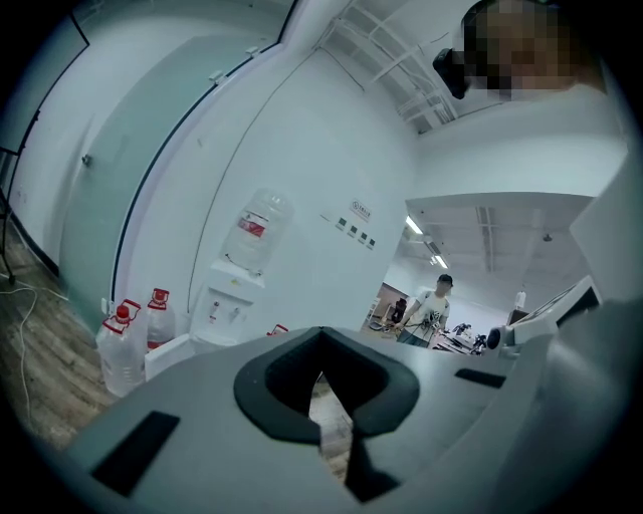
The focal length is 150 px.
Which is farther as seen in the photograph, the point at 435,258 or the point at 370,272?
the point at 435,258

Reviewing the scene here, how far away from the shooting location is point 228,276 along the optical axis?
65.5 cm

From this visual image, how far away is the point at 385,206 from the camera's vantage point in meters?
1.416

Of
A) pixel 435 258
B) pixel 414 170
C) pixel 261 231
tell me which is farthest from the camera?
pixel 435 258

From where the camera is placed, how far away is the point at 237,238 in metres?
0.711

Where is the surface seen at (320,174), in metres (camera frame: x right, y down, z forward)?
(0.008, -0.617, 1.070)

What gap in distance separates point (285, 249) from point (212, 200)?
57.0 centimetres

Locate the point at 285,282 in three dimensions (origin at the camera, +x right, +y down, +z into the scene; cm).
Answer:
(-24.6, 19.9, 107.0)

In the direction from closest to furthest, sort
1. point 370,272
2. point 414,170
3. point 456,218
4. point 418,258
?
point 370,272 → point 414,170 → point 456,218 → point 418,258

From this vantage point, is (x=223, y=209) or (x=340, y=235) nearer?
(x=223, y=209)

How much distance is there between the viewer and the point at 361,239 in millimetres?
1326

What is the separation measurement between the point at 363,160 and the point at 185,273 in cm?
164.2

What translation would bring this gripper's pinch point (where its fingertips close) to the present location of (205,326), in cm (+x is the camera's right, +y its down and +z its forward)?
(-61.9, 33.0, 54.2)

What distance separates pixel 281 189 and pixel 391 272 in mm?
4411

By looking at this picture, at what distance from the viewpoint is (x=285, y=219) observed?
0.789m

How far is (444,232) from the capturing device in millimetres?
3551

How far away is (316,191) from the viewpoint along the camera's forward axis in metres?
1.078

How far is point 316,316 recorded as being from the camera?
48.49 inches

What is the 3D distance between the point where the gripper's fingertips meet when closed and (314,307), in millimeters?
1166

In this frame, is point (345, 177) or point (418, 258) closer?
point (345, 177)

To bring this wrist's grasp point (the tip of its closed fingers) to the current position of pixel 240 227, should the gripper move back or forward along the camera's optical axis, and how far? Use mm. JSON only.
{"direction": "forward", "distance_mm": 608}

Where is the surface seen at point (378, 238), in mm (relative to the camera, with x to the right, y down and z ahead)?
(571, -165, 1423)

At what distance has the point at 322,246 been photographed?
116.4cm

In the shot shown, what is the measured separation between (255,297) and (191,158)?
2.975 feet

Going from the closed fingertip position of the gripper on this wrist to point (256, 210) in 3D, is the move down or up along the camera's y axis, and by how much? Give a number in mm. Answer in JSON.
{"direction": "up", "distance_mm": 281}

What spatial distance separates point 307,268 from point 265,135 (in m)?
1.008

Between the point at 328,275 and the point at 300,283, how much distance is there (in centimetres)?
23.6
